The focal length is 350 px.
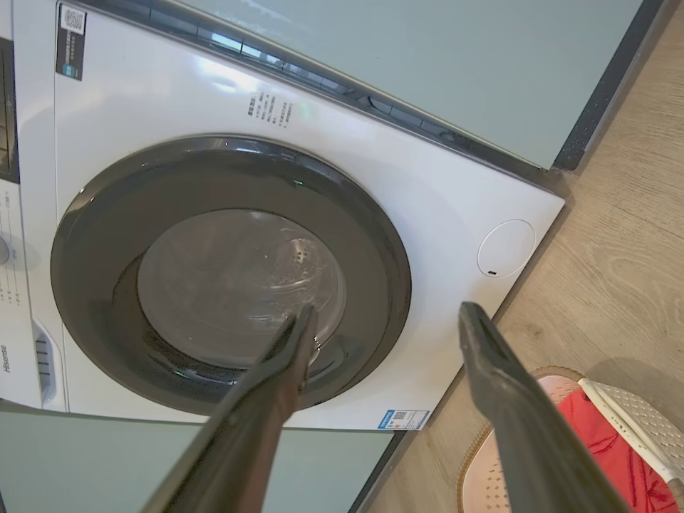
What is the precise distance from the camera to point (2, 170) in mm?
451

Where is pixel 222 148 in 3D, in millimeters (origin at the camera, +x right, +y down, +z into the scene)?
(-137, -125, 422)

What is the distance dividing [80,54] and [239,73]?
164 millimetres

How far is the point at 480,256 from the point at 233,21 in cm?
48.2

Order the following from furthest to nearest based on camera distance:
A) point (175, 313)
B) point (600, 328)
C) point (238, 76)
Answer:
point (175, 313) > point (600, 328) > point (238, 76)

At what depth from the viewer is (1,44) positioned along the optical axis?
1.283ft

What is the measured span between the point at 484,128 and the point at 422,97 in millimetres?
107

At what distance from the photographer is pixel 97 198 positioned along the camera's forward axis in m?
0.442

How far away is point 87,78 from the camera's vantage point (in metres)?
0.409

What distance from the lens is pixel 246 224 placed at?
0.517 m

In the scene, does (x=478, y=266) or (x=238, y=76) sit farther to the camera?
(x=478, y=266)

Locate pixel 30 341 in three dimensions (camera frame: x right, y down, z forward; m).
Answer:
(-0.467, 0.128, 0.565)

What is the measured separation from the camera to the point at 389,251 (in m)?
0.509

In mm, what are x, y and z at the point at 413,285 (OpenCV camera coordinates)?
(121, 49, 588)

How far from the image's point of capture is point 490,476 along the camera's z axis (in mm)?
484

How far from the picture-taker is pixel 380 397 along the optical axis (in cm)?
72.5

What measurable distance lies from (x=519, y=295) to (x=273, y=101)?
1.772 feet

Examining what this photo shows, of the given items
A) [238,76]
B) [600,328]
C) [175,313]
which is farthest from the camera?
[175,313]

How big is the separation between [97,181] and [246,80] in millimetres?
209

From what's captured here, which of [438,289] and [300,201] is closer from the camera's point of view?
[300,201]

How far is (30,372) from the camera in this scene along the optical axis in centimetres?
58.9

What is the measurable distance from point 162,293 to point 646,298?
69.2 centimetres

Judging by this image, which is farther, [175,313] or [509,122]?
[175,313]
